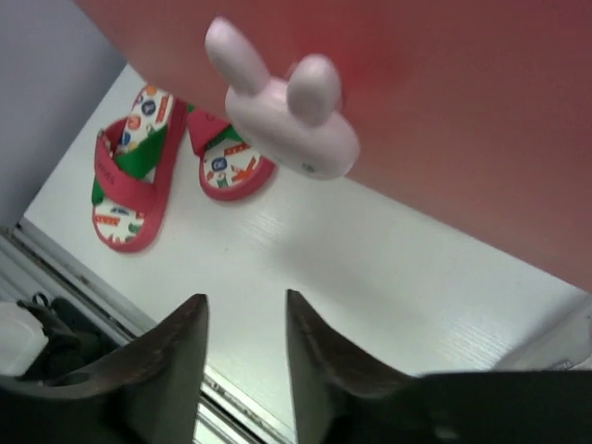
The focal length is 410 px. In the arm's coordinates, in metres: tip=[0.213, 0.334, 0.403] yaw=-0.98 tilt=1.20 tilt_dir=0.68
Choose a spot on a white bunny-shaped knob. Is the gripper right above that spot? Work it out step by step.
White bunny-shaped knob: pixel (292, 120)
Spot straight below the gripper: (335, 357)
Offset right in the image ≈ 0.025 m, after correcting for the viewing angle (in raw pixels, the point is left of the landing spot)
Offset up in the image ≈ 0.053 m
Image right, in the arm's axes = (cos(yaw), sin(yaw)) = (cos(-0.98), sin(-0.98)) = (0.557, -0.830)
Image up, in the arm's axes = (-sin(yaw), cos(yaw)) = (0.830, 0.557)
Move = offset right × image right + offset up × image up = 0.025 × (0.557, -0.830) + 0.053 × (0.830, 0.557) = (0.058, 0.009) m
New position = tip + move = (0.213, 0.334) + (0.058, 0.009) = (0.271, 0.343) m
Distance to move = √(0.058² + 0.009²) = 0.059 m
Lined up (within 0.02 m)? 0.059 ≥ 0.02, so no
